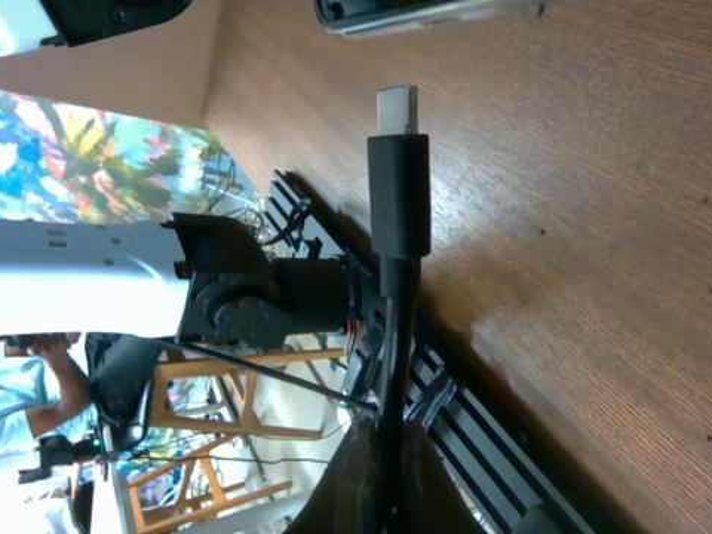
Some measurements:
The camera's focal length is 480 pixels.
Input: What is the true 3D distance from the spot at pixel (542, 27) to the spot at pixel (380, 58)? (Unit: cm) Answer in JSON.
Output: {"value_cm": 17.0}
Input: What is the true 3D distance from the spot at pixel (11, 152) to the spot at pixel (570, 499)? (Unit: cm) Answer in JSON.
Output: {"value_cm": 267.7}
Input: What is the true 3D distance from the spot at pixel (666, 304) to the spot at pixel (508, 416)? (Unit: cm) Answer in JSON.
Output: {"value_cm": 12.6}
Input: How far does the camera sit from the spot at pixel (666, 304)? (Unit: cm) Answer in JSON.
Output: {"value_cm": 22.6}
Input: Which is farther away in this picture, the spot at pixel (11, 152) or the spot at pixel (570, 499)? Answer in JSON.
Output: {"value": "spot at pixel (11, 152)"}
